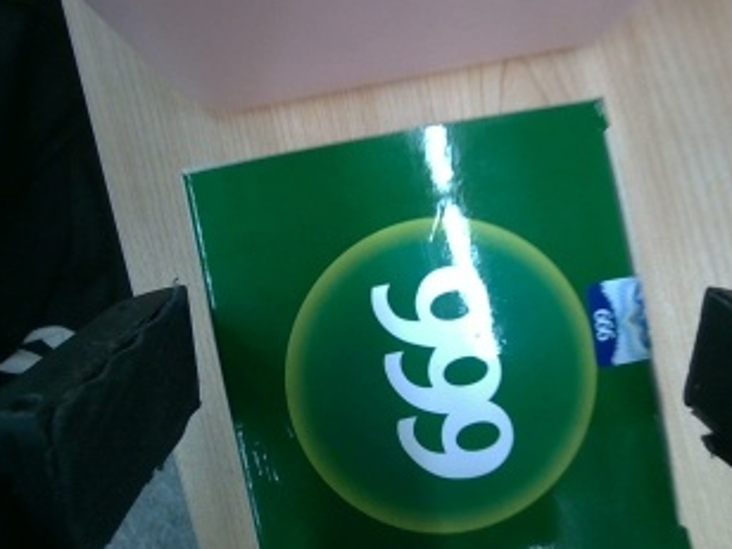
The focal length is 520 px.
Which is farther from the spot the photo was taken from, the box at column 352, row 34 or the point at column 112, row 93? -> The point at column 112, row 93.
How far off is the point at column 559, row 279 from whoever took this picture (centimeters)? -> 9.0 centimeters.
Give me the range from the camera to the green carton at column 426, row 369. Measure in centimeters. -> 9.0 centimeters.
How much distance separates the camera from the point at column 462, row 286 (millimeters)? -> 90 millimeters.
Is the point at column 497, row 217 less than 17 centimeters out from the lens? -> Yes.
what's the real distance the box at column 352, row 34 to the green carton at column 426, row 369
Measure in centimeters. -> 8.5 centimeters.
